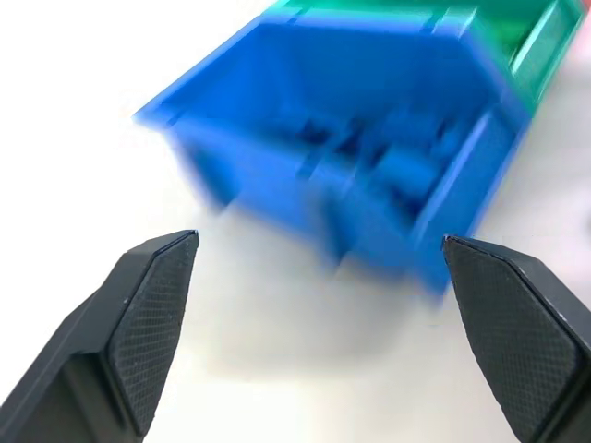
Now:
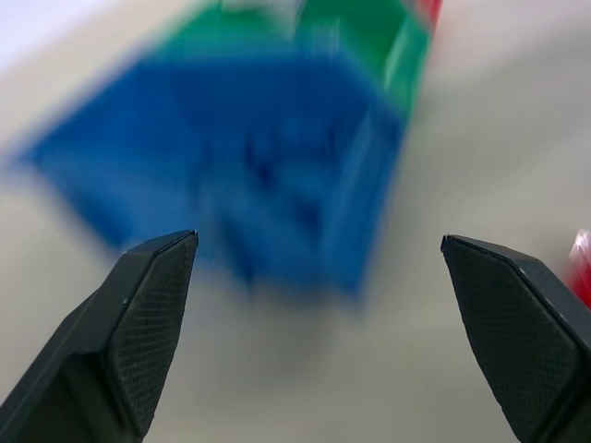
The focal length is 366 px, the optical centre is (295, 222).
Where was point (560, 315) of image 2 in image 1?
on the gripper
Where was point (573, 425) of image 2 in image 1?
on the gripper
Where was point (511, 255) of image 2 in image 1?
on the gripper
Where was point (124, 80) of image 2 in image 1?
[256, 26]
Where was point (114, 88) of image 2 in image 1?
[247, 33]
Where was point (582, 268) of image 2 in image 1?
out of view
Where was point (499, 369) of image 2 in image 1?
on the gripper
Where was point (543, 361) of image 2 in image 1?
on the gripper
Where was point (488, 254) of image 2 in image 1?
on the gripper
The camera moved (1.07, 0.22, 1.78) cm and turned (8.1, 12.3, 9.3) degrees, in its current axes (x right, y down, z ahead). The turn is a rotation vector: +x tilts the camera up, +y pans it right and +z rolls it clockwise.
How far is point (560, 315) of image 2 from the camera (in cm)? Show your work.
Same point in image 1: it moves with the camera, so can't triangulate
Depth by eye ≈ 6.1 cm
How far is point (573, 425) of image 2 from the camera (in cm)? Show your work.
Same point in image 1: it moves with the camera, so can't triangulate
Depth by eye ≈ 5.8 cm
